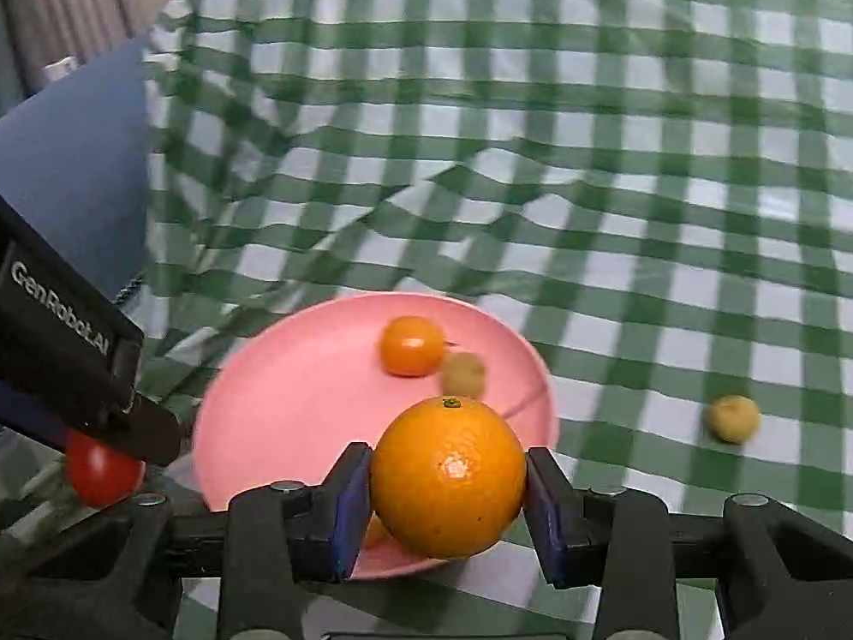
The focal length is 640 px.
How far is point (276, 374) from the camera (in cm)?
38.5
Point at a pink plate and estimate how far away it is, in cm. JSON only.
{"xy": [307, 387], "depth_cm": 38.3}
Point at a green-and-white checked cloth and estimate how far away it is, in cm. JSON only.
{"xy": [629, 47], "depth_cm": 52.8}
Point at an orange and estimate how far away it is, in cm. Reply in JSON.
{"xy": [449, 469], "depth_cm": 12.4}
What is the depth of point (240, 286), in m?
0.465
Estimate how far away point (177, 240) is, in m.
0.437
